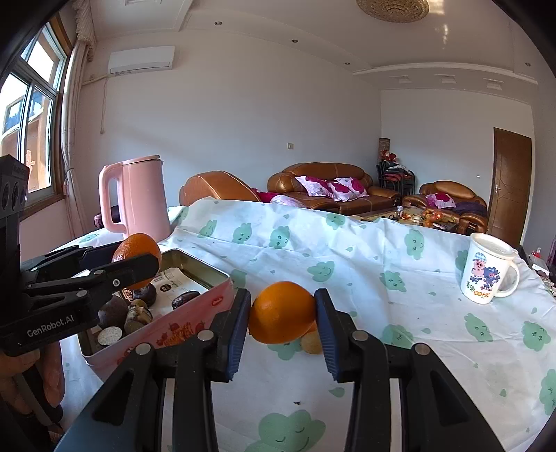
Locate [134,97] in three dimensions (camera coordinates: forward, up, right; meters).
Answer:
(1.571, 1.594, -1.644)

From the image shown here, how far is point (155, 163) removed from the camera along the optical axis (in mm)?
436

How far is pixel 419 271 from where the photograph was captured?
33.6cm

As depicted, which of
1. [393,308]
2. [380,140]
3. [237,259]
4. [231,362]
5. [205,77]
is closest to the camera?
[231,362]

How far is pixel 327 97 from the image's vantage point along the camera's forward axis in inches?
118.45

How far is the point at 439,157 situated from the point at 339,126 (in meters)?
2.103

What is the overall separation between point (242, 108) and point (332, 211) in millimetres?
1764

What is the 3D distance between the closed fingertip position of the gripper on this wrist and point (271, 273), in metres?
0.220

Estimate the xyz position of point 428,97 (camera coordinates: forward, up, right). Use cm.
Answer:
(281.4, 289.6, 300.1)

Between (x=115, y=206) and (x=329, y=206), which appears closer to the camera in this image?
(x=115, y=206)

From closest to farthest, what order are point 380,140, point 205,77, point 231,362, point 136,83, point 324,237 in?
point 231,362
point 324,237
point 136,83
point 205,77
point 380,140

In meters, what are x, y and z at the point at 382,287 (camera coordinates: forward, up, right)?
(0.296, -0.073, 0.157)

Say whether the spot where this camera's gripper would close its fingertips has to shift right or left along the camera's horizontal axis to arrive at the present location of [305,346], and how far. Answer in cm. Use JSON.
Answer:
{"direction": "right", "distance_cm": 2.3}

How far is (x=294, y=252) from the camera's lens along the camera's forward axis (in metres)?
0.421

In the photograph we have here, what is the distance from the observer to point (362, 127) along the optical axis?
3.659 m

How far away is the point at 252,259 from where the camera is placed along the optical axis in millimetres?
398

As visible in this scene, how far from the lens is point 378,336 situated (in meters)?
0.206

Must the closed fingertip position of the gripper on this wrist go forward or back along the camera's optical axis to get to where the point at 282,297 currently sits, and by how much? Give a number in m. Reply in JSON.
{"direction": "back", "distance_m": 0.023}

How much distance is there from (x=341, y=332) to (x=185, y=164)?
257.9 centimetres

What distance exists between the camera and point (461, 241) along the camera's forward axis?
337 millimetres

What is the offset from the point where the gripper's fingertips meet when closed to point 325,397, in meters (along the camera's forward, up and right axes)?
(0.017, -0.102, 0.038)

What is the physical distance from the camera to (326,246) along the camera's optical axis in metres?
0.429

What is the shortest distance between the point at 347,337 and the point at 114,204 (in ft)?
8.409

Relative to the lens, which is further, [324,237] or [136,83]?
[136,83]

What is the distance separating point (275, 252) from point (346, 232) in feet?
0.489

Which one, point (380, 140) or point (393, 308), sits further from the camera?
point (380, 140)

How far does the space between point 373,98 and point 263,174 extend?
326.2 centimetres
